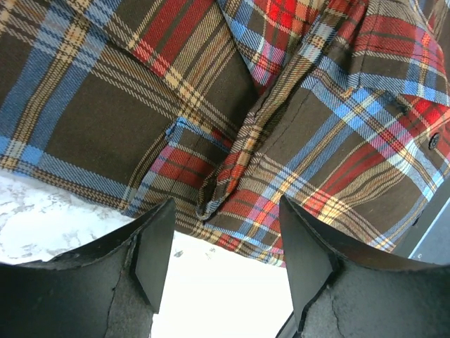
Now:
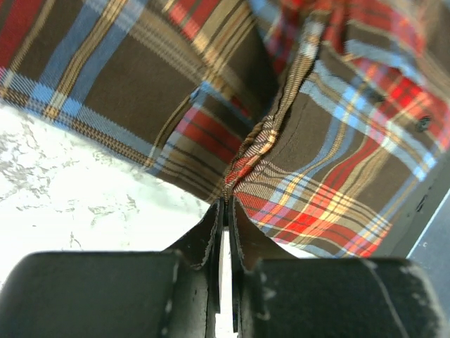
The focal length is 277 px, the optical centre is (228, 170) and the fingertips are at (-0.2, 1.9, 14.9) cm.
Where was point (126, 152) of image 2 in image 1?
[97, 197]
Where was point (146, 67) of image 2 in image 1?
[114, 106]
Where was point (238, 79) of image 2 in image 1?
[218, 112]
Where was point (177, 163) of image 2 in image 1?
[154, 203]
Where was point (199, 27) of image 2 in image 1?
[169, 63]
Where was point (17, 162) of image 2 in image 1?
out of view
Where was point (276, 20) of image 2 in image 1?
[261, 46]
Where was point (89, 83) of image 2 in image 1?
[50, 127]
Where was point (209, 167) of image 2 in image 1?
[190, 203]
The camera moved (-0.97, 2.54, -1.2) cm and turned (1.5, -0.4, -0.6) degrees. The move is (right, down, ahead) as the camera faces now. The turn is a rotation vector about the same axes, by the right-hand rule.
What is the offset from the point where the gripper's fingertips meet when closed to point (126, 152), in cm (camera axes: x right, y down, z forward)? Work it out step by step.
Same point in image 1: (97, 197)
Lens distortion: small
With the camera's turn undone = (97, 197) rotated by (-1.5, 0.4, 0.6) degrees = (99, 203)
Parallax in y = 203 - 152 = 51 px
Pixels from centre = 203 - 170 = 33 px
Depth = (focal length * move down - pixels from centre * move ahead) / parallax = (277 * 2.54 - 33 * (-1.2)) / 51 = (703.58 - (-39.6)) / 51 = 743.18 / 51 = 14.6 cm
Right of the camera = (x - centre x) * depth / focal length = (126 - 228) * 14.6 / 277 = -5.4 cm
Down from the camera = (y - centre y) * depth / focal length = (152 - 170) * 14.6 / 277 = -0.9 cm
Offset = (right, down, depth) - fingertips = (-5.4, -0.9, 14.6) - (-0.2, 1.9, 14.9) = (-5.2, -2.8, -0.3) cm
Between the fingers? no
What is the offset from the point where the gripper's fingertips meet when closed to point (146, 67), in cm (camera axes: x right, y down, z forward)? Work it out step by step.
Same point in image 1: (114, 106)
Lens distortion: small
With the camera's turn undone = (114, 106) rotated by (-1.5, 0.4, 0.6) degrees = (118, 113)
Parallax in y = 113 - 67 = 46 px
Pixels from centre = 113 - 170 = -57 px
Depth = (focal length * move down - pixels from centre * move ahead) / parallax = (277 * 2.54 - (-57) * (-1.2)) / 46 = (703.58 - 68.4) / 46 = 635.18 / 46 = 13.8 cm
Right of the camera = (x - centre x) * depth / focal length = (146 - 228) * 13.8 / 277 = -4.1 cm
Down from the camera = (y - centre y) * depth / focal length = (67 - 170) * 13.8 / 277 = -5.1 cm
Offset = (right, down, depth) - fingertips = (-4.1, -5.1, 13.8) - (-0.2, 1.9, 14.9) = (-3.9, -7.0, -1.1) cm
Between the fingers? no
